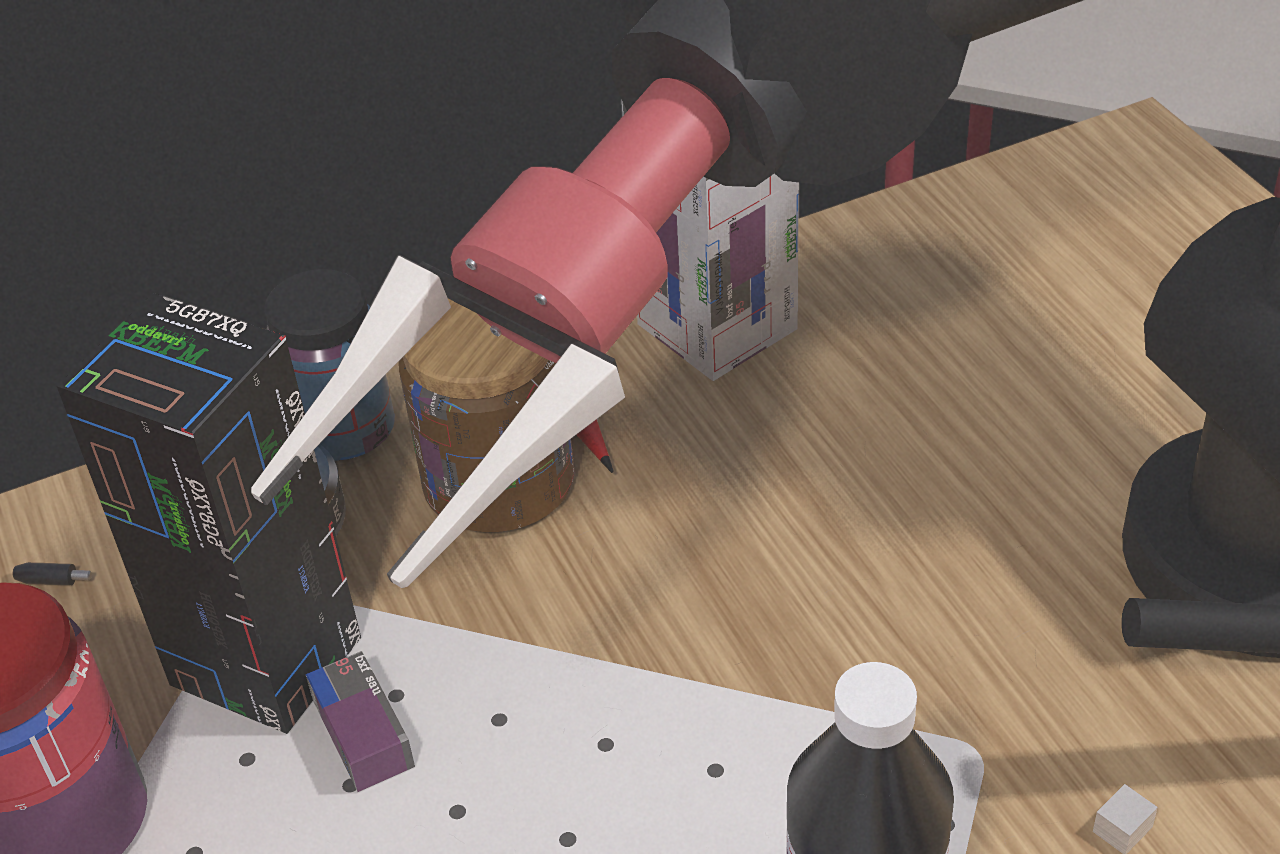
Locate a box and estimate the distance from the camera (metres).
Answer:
[196,515], 0.834 metres

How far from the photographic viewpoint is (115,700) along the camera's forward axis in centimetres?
96.2

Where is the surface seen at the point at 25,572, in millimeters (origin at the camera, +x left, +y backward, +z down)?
(339, -1016, 80)

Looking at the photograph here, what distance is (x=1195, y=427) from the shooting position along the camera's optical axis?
3.485 feet

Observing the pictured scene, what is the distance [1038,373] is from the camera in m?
1.101

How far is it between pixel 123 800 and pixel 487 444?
0.842ft

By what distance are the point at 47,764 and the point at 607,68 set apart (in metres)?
1.956

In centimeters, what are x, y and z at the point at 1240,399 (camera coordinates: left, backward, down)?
(-28.1, -86.1, -1.3)

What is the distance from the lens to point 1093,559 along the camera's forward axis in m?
0.995

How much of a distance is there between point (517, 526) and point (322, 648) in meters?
0.136

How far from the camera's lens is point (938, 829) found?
70.6 centimetres

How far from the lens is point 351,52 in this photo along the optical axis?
2712 millimetres

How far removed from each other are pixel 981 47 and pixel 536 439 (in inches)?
49.72

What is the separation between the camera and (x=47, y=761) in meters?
0.818

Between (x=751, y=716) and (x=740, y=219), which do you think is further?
(x=740, y=219)

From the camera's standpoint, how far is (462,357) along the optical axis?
0.962 m

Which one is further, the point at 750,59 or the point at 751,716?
the point at 751,716
